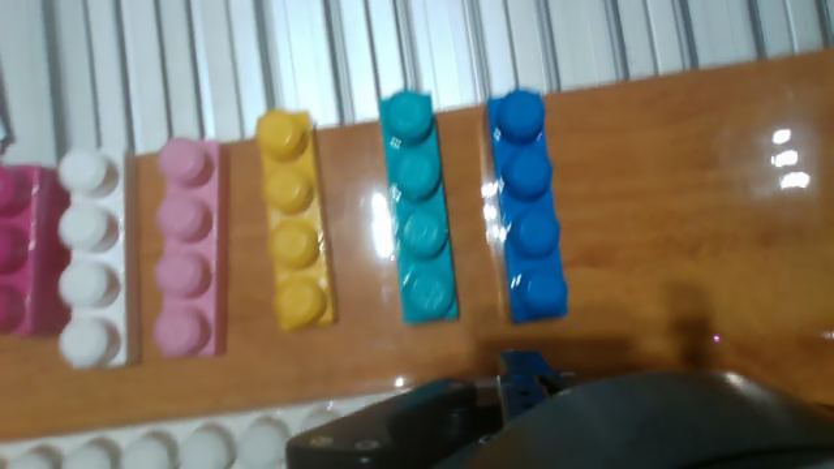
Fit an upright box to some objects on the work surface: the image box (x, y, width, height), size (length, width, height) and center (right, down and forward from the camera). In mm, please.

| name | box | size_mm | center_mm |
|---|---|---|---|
| blue toy brick | [487, 91, 81, 231] | [125, 30, 55] | [62, -13, 344] |
| light pink toy brick | [154, 138, 73, 219] | [123, 33, 39] | [-131, 8, 352] |
| yellow toy brick | [257, 111, 78, 220] | [123, 32, 40] | [-71, -7, 352] |
| white toy brick | [59, 151, 79, 218] | [123, 31, 40] | [-183, 15, 351] |

